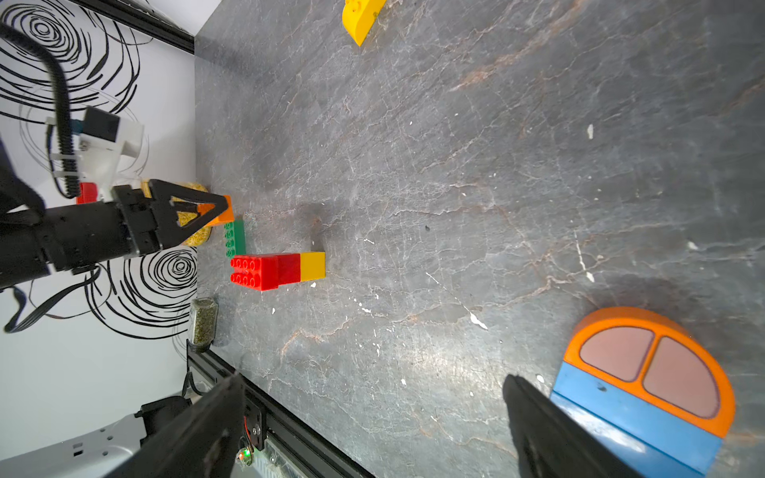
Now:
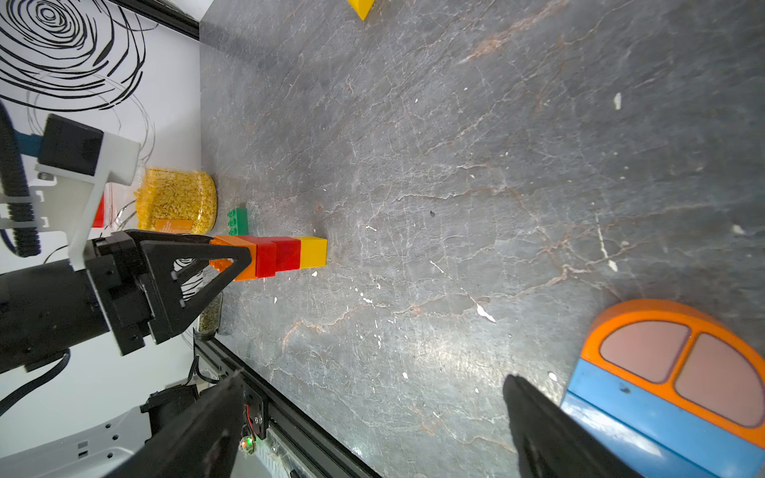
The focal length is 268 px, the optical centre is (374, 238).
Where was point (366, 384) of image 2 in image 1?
[366, 391]
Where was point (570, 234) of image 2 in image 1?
[552, 249]
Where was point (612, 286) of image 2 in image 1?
[590, 295]
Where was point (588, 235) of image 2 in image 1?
[568, 249]
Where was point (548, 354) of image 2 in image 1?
[535, 358]
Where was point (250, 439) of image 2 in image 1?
[248, 450]
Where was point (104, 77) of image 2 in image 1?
[98, 90]
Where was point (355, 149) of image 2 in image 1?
[352, 166]
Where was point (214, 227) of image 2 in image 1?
[210, 238]
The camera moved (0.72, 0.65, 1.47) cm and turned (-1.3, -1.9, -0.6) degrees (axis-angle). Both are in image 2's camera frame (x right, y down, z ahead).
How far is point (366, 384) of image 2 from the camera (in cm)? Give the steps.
Match in image 1: (366, 391)
Lens distortion: small, but non-square pixels can throw off triangulation
Estimated depth ≈ 29.6 cm
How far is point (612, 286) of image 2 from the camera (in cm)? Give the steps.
Match in image 1: (590, 295)
Lens distortion: small
Without the rotation = (590, 295) rotated by (1.3, 1.9, 0.6) degrees = (603, 293)
Disparity in x = 603 - 612 = -9 px, too small to triangulate
Estimated depth ≈ 15.9 cm
